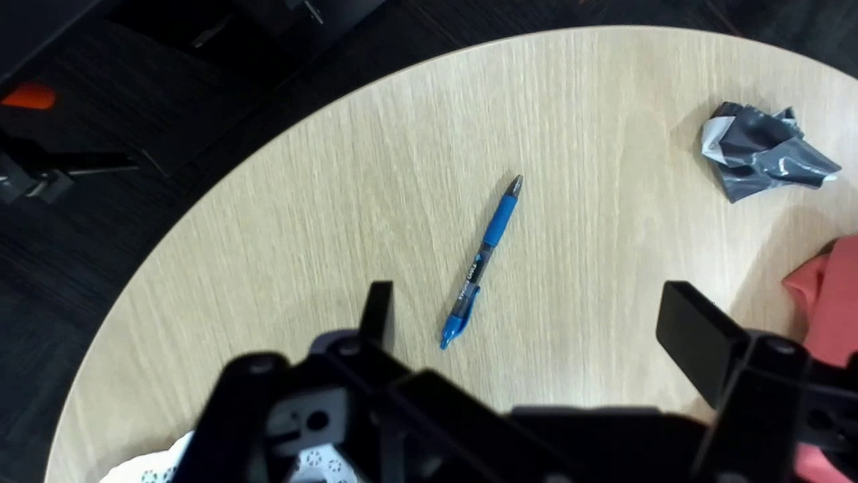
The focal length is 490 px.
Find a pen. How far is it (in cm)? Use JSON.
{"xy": [479, 264], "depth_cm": 35.4}
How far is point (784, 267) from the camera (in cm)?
39.4
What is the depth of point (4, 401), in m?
1.050
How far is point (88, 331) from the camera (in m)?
1.045
